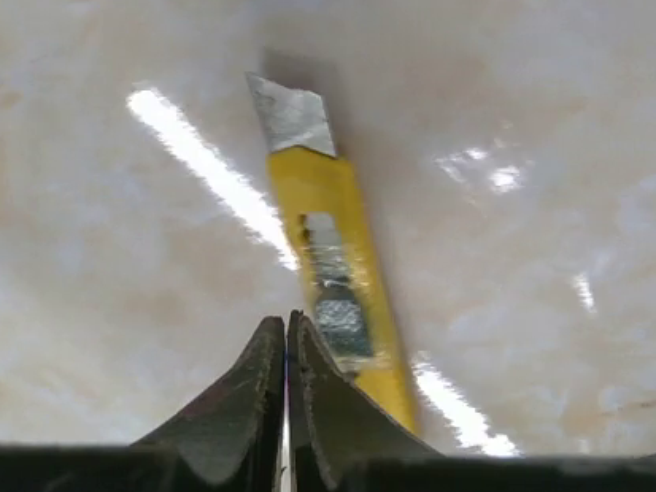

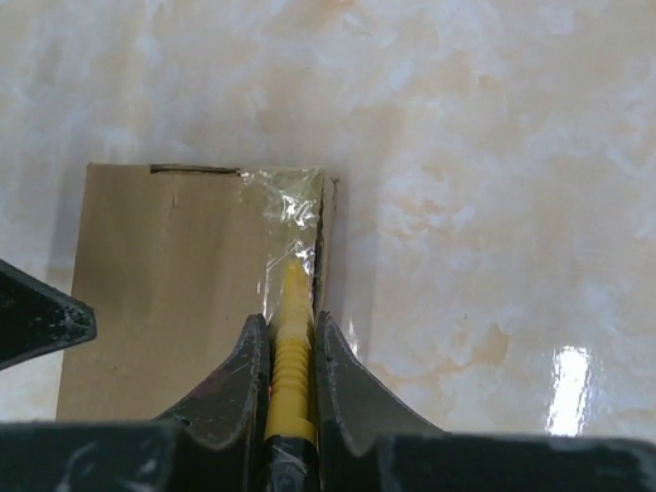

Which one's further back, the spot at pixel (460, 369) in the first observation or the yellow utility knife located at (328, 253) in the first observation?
The spot at pixel (460, 369) in the first observation.
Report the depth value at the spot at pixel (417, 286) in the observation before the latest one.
18.2 cm.
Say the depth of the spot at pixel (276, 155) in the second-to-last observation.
15.8 cm.
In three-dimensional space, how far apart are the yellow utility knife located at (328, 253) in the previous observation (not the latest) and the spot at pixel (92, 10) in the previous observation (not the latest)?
8.6 cm.
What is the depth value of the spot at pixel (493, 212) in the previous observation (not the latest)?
16.4 cm.
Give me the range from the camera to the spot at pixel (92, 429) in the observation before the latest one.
24.8 cm.
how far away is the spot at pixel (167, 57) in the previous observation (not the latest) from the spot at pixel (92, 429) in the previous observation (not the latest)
16.4 cm.
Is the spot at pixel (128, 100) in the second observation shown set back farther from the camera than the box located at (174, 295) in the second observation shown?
Yes.
